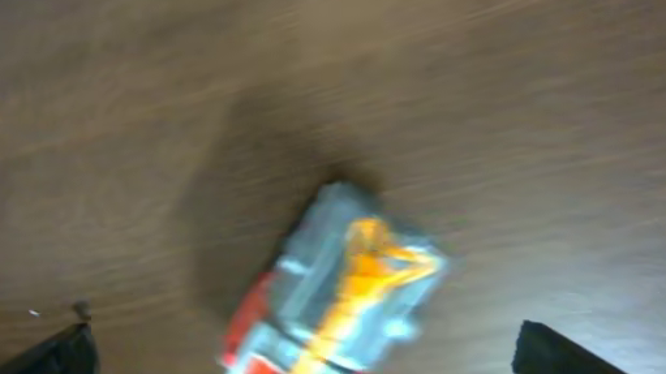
Which is the more distant of the spot at pixel <349, 145> and the blurred truck at <333, 304>?
Answer:
spot at pixel <349, 145>
how far apart the spot at pixel <541, 278> and the blurred truck at <333, 304>
Use cm.
Answer:
10.2
Distance, the spot at pixel <542, 107> to the spot at pixel <349, 145>? Use cm.
Answer:
8.4
Find the distance between the spot at pixel <437, 60> and the camera. Use cm.
Answer:
19.2
Find the depth of the spot at pixel <541, 278>. Use cm.
Answer:
19.8
Is the separation between the spot at pixel <368, 295> and the camera under 9 cm? Return a boolean.
Answer:
False
Camera-to-spot at pixel <420, 318> range? Use cm.
Answer:
20.3
Given 10 cm, is the spot at pixel <542, 107> nearer the camera than that? Return a boolean.
Answer:
False
